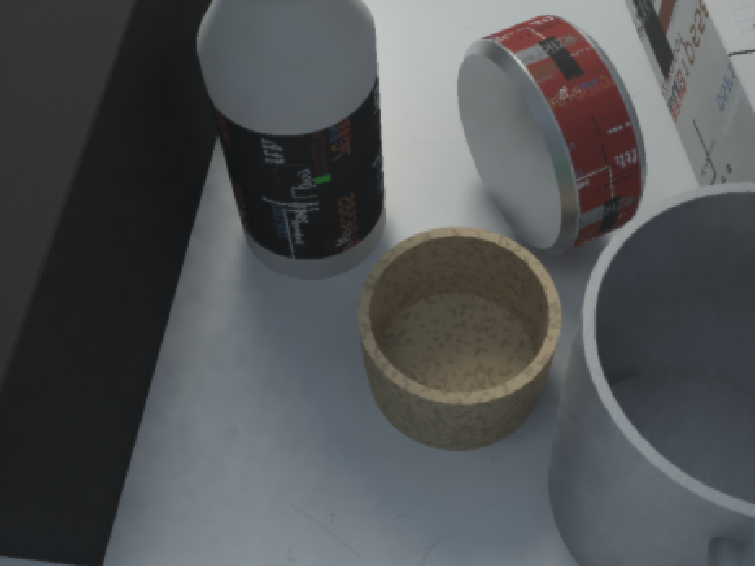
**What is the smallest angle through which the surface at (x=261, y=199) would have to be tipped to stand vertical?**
0 deg

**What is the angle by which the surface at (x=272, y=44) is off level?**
62 deg

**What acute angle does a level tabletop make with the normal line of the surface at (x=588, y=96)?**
66 deg

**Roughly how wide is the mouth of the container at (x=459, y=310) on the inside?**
6.1cm

